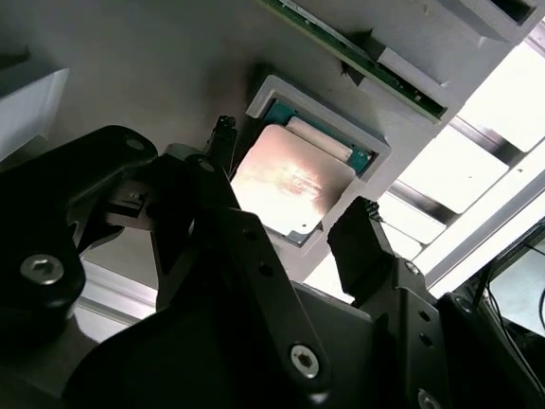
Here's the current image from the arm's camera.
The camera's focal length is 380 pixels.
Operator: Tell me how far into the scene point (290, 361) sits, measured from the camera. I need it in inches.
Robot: 2.4 in
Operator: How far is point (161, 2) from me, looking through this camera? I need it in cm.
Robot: 13.1 cm
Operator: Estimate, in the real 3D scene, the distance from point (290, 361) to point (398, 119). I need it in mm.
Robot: 121 mm
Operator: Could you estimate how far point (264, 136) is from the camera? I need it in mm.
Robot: 143 mm
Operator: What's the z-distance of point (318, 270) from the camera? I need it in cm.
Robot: 20.9 cm
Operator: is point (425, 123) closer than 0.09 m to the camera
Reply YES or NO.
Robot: NO
